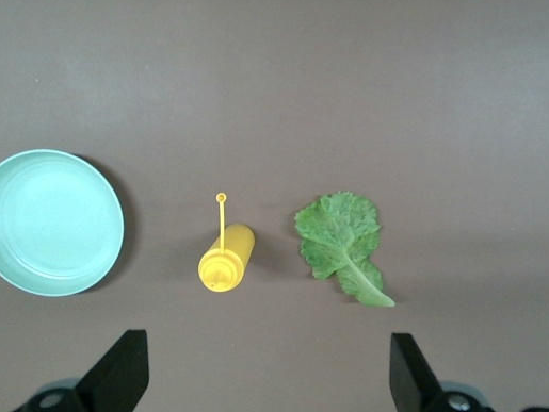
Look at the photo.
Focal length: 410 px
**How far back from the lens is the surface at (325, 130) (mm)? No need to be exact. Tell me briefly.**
The surface at (325, 130) sits 547 millimeters from the camera.

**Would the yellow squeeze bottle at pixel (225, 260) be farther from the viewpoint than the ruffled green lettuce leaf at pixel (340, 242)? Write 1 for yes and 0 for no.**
0

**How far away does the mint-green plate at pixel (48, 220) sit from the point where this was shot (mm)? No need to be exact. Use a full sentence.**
The distance between the camera and the mint-green plate at pixel (48, 220) comes out to 583 millimeters.

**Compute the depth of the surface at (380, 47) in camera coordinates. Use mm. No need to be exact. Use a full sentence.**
Seen from the camera, the surface at (380, 47) lies at a depth of 527 millimeters.

